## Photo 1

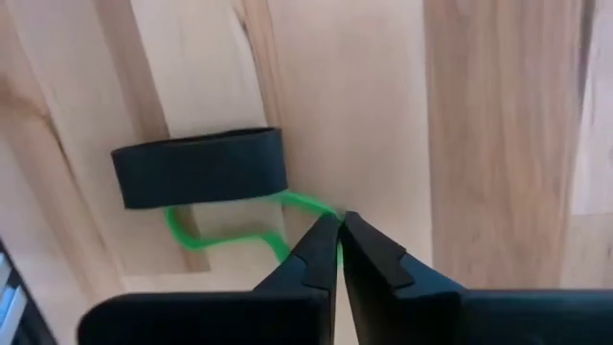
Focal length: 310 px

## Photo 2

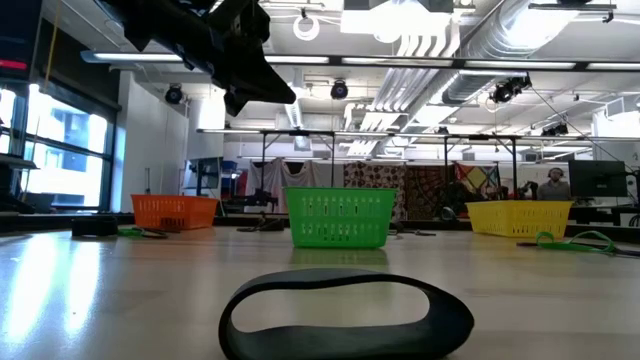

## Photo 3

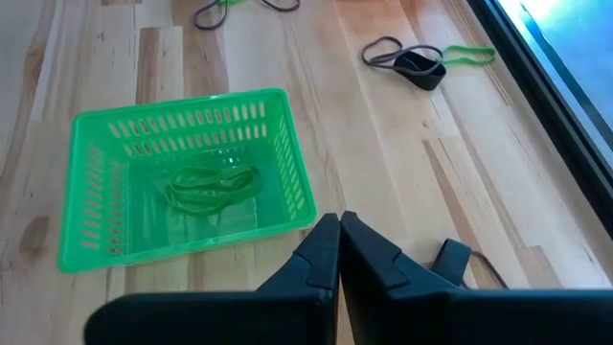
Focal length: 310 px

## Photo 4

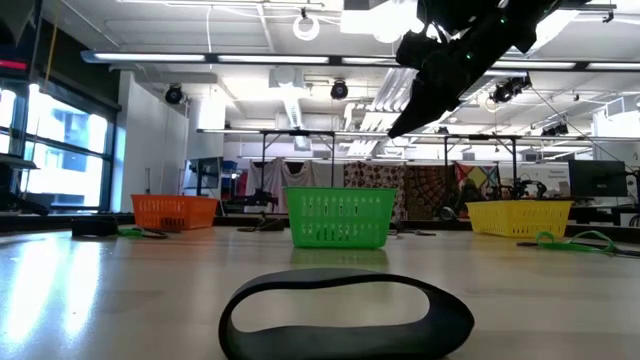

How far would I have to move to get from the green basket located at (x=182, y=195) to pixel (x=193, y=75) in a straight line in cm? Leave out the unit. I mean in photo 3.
13.4
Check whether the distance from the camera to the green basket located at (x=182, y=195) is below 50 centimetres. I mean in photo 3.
Yes
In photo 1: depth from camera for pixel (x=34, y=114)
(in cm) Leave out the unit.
11.3
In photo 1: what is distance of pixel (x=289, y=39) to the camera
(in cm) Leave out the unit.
9.4
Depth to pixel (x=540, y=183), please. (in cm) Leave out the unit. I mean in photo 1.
9.9
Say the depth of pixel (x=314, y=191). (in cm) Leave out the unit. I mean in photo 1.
11.0
